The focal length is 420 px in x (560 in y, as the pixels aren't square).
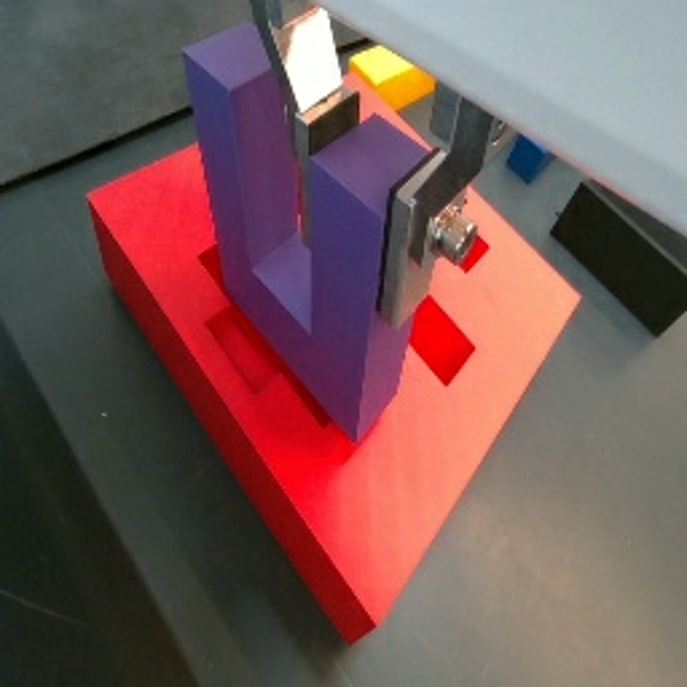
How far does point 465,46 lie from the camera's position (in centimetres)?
7.2

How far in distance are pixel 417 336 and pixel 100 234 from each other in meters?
0.20

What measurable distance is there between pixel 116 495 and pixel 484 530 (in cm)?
21.3

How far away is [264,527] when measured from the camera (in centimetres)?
23.1

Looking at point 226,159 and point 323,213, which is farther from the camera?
point 226,159

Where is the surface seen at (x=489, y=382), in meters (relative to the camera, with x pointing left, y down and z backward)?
(-0.089, 0.016, -0.242)

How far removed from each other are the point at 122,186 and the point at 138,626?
179mm

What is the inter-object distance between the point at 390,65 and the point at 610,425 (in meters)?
0.31

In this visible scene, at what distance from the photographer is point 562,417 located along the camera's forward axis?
0.31 meters

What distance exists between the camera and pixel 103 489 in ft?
0.73

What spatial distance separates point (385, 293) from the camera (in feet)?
0.42

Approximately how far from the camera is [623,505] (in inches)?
11.41

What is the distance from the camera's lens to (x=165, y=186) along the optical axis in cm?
25.3

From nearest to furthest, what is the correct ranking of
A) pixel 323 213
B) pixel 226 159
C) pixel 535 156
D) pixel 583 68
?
pixel 583 68 < pixel 323 213 < pixel 226 159 < pixel 535 156

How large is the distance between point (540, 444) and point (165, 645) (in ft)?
0.83

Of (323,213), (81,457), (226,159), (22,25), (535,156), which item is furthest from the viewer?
(535,156)

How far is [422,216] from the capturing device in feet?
0.36

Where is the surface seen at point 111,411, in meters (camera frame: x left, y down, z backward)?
(0.129, 0.028, -0.240)

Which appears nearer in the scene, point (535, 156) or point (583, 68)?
point (583, 68)

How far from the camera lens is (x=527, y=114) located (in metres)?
0.07

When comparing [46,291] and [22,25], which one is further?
[22,25]

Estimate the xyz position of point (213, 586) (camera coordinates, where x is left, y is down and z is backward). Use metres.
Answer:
(0.062, 0.091, -0.212)

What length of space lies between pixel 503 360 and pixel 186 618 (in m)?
0.20
